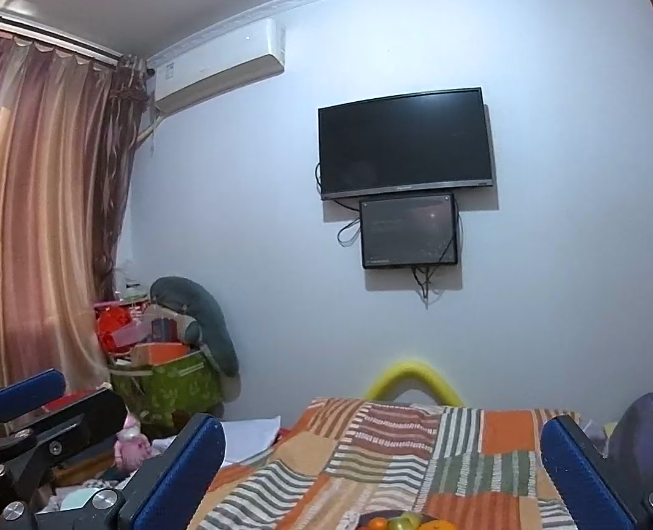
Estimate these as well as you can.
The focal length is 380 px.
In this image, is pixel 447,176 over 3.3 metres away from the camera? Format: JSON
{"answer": false}
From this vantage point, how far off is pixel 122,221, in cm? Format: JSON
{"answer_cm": 214.3}
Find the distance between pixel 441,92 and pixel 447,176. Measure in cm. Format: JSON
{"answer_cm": 38.1}
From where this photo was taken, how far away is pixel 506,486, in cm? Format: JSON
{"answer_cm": 51.4}
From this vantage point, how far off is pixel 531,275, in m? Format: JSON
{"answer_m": 1.368}
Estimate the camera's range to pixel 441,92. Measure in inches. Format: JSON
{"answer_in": 56.6}
